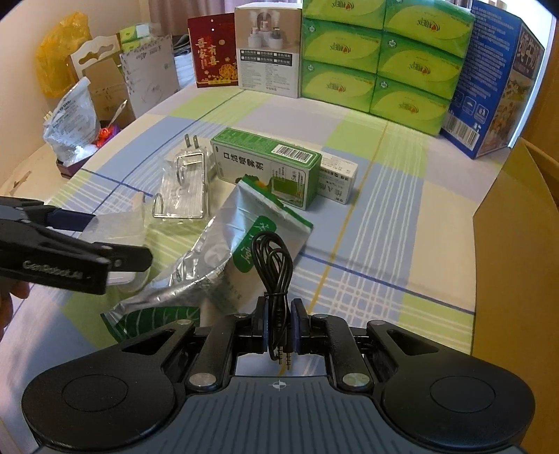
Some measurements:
[request] The point at <360, 291> further away than the point at <167, 140>?
[reply] No
[request] So how far is the point at <436, 108> from the point at <360, 291>? Use a full sentence.
[reply] A straight line from the point at <436, 108> to the point at <360, 291> would be 346 mm long.
[request] From this vantage point, how far off is the point at <303, 345>? Use a full sentence.
[reply] From the lens, the point at <303, 345> is about 92 mm away.
[request] how far away is the point at <292, 127> from the camera in this shot
Use a full sentence.
[reply] The range from the camera to the point at <292, 127> is 373 mm.
[request] Along the viewing direction, how far away is the point at <312, 45>? Use a full sentence.
[reply] The point at <312, 45> appears at a camera distance of 345 mm.
[request] What distance is the point at <436, 108> from the camera at? Use a full sentence.
[reply] The photo places the point at <436, 108> at a depth of 334 mm.
[request] From the camera, how far is the point at <468, 335>? Use a full sentence.
[reply] The point at <468, 335> lies at roughly 184 mm from the camera.
